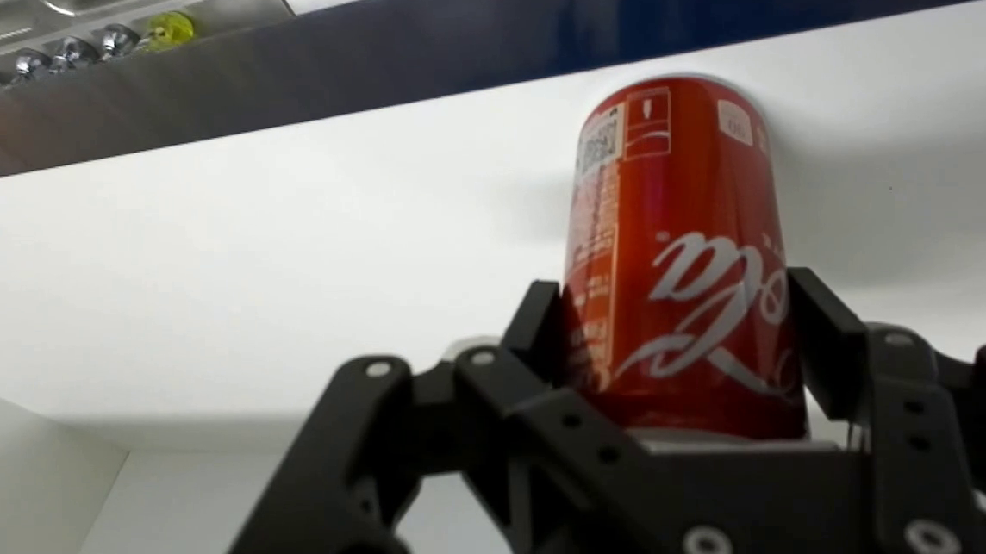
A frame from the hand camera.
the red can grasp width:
2.0 inches
